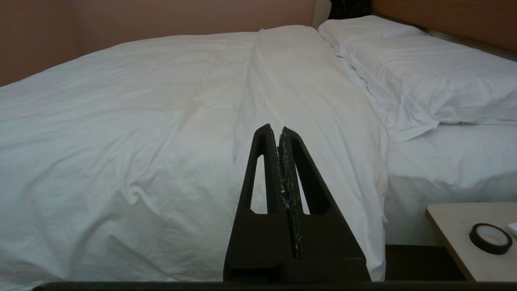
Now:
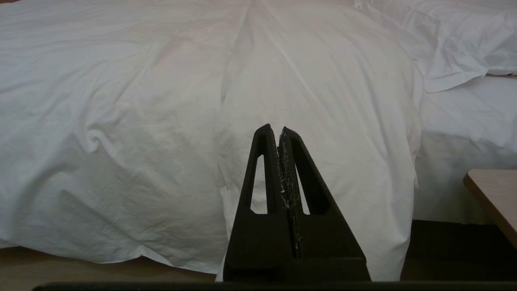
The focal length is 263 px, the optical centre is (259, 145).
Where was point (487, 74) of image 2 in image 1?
[440, 125]
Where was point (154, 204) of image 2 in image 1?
[182, 243]
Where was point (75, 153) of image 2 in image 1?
[120, 205]
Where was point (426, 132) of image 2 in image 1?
[393, 176]
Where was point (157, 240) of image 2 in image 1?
[183, 273]
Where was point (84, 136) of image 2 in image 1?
[127, 191]
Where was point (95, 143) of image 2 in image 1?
[136, 196]
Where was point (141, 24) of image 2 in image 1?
[159, 86]
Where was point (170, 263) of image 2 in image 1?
out of view
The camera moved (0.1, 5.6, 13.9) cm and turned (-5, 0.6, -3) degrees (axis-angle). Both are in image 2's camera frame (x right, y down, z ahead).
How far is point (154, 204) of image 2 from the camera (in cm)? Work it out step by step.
Match in image 1: (182, 243)
Lens distortion: small
Corrected for the turn = (182, 243) rotated by (5, -0.6, 3) degrees = (177, 214)
Parallax in x = 177 - 154 = 23 px
Pixels from centre = 177 - 259 = -82 px
Depth = (focal length * move right - pixels from centre * move ahead) / parallax = (263 * 0.1 - (-82) * 13.9) / 23 = (26.3 - (-1139.8)) / 23 = 1166.1 / 23 = 50.7 cm
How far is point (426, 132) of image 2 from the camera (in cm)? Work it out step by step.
Match in image 1: (393, 176)
Lens distortion: small
Corrected for the turn = (393, 176) rotated by (5, -0.6, 3) degrees = (387, 160)
Parallax in x = 387 - 426 = -39 px
Pixels from centre = 387 - 259 = 128 px
Depth = (focal length * move right - pixels from centre * move ahead) / parallax = (263 * 0.1 - 128 * 13.9) / (-39) = (26.3 - 1779.2) / (-39) = -1752.9 / (-39) = 44.9 cm
